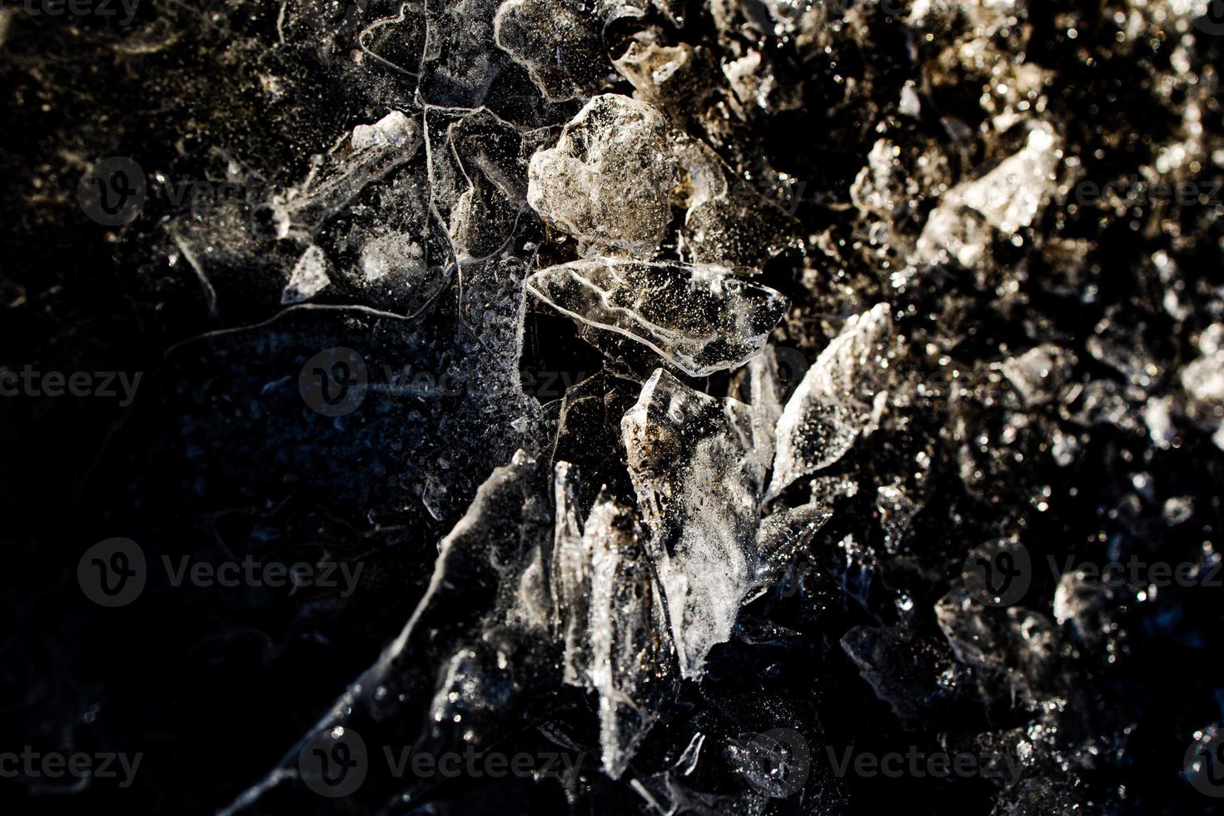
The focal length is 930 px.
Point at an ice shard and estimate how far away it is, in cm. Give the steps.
Position in the image: (697, 507)
Opposite edges: (677, 380), (699, 675)
Span in the image = √((699 - 677)² + (675 - 380)²) = 296 px
True span ≈ 7.0 cm
Depth = focal length · true span / span in the image = 930 · 7.0 / 296 = 22.0 cm
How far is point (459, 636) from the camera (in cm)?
20.0
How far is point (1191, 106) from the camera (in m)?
0.17
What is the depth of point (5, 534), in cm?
17.8
